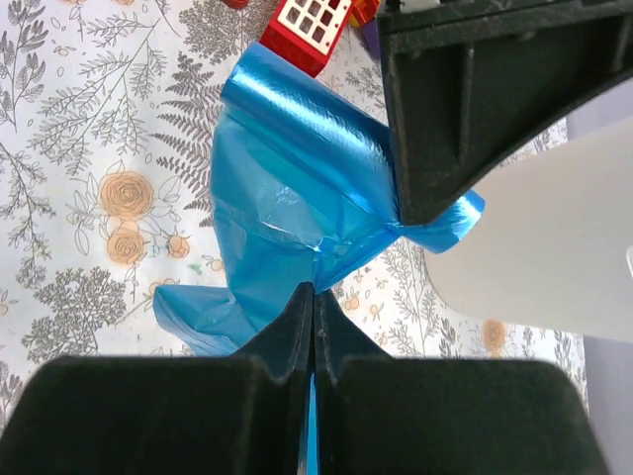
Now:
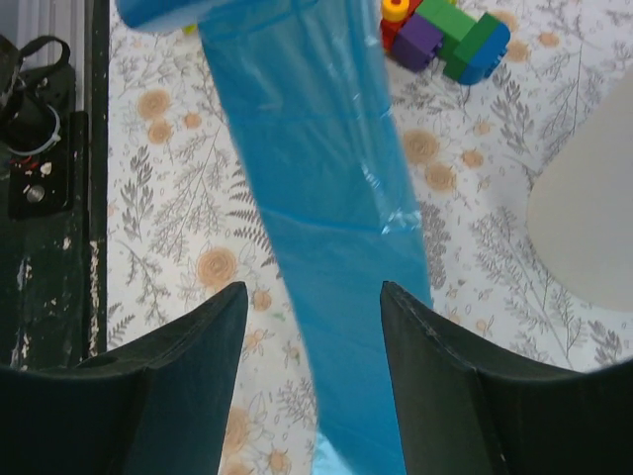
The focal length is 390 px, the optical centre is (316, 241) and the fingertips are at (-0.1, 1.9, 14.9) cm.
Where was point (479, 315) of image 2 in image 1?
[374, 300]
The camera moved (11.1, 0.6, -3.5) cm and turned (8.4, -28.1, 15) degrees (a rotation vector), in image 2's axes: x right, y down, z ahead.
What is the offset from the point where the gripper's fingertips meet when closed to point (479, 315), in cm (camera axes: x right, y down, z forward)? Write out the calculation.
In image 1: (374, 300)
Lens distortion: small
Corrected for the turn = (374, 300) rotated by (-8.4, 28.1, -15) degrees = (638, 331)
Shift in x = 638 - 479 = 159 px
Pixels from centre = 638 - 316 = 322 px
Depth = (focal length * move right - pixels from centre * move ahead) / shift = (390 * 11.1 - 322 * (-3.5)) / 159 = (4329 - (-1127)) / 159 = 5456 / 159 = 34.3 cm
Right of the camera = (x - centre x) * depth / focal length = (479 - 316) * 34.3 / 390 = 14.3 cm
Down from the camera = (y - centre y) * depth / focal length = (315 - 241) * 34.3 / 390 = 6.5 cm
From the fingertips = (right, down, depth) - fingertips = (14.3, 6.5, 34.3) - (-0.1, 1.9, 14.9) = (14.4, 4.6, 19.4) cm
Between the fingers? no
